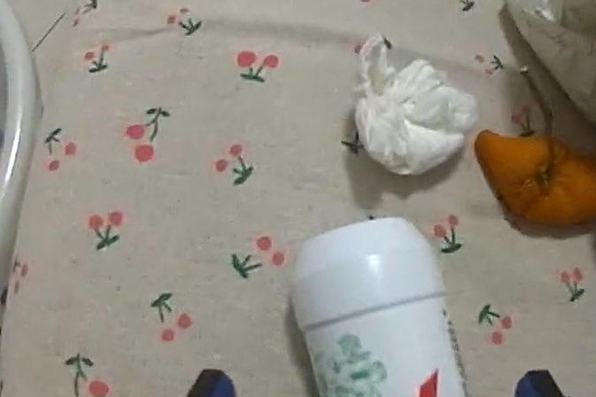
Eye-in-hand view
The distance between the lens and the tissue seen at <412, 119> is 16cm.
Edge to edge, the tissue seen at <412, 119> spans 4cm.
